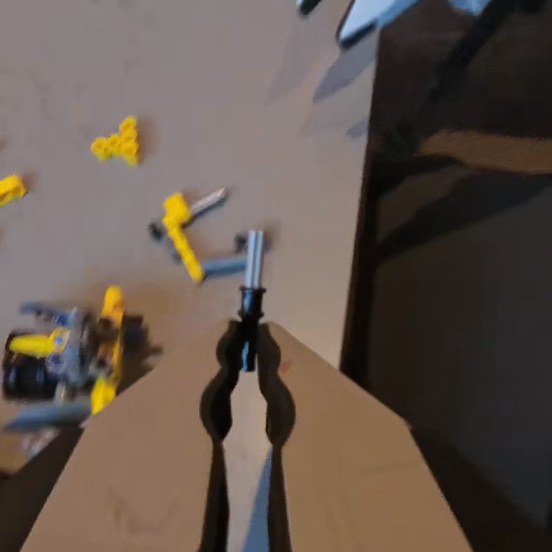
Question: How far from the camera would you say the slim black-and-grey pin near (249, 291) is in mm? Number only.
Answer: 147

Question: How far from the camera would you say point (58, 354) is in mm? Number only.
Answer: 194

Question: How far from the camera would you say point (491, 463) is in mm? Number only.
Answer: 280

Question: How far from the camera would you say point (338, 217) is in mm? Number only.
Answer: 256

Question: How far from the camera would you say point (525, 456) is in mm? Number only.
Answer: 275

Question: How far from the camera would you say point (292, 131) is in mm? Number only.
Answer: 284

